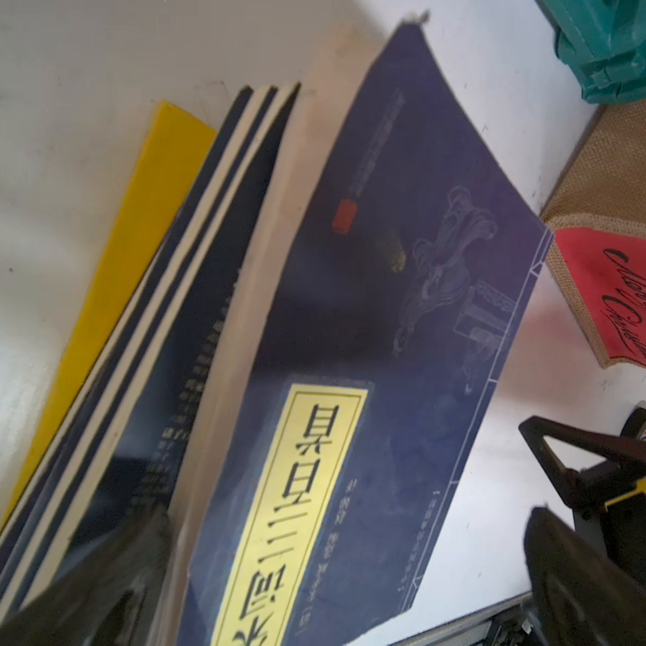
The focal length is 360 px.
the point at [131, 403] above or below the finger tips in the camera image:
Above
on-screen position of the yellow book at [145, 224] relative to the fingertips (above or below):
Above
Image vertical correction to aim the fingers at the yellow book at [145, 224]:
Up
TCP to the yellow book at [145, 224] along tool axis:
0.07 metres
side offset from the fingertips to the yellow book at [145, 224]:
Left 0.07 metres
